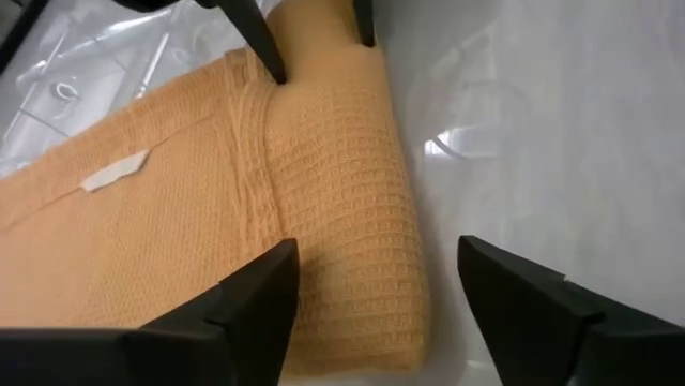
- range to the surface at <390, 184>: 0.125 metres.
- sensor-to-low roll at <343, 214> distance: 0.123 metres.
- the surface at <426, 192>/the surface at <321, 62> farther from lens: The surface at <321, 62>.
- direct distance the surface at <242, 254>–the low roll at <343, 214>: 0.052 metres.
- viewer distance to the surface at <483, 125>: 0.126 metres.
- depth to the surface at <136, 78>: 0.278 metres.
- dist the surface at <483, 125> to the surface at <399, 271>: 0.062 metres.
